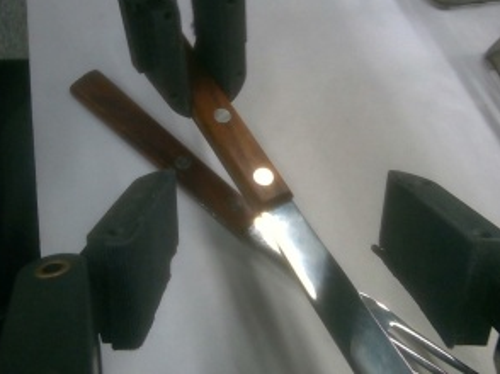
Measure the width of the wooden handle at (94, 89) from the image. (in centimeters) I'd say 1.3 centimeters.
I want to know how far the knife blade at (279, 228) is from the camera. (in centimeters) About 11.6 centimeters.
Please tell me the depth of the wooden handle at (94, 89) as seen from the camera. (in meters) About 0.158 meters from the camera.
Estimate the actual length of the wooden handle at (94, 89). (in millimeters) Looks like 97 millimeters.
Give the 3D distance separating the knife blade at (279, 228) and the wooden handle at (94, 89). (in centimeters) That's roughly 10.2 centimeters.
